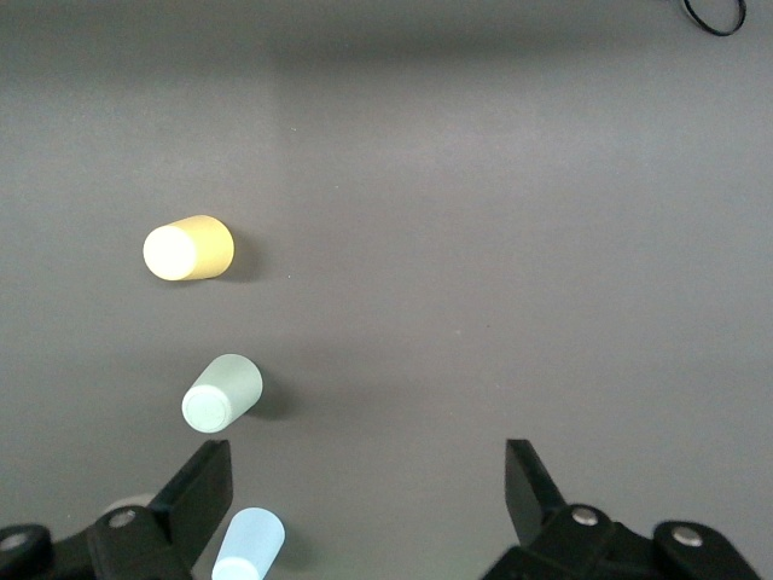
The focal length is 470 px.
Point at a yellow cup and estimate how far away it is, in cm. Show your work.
Position in the image: (191, 248)
Edges: (144, 258), (232, 241)
Apparent size = √((232 − 144)² + (258 − 241)²) = 90 px
Real size ≈ 10.1 cm
Distance = focal length × real size ÷ apparent size = 470 × 10.1 ÷ 90 = 52.7 cm
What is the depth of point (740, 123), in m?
0.528
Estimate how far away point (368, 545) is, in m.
0.632
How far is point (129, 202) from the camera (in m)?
0.555
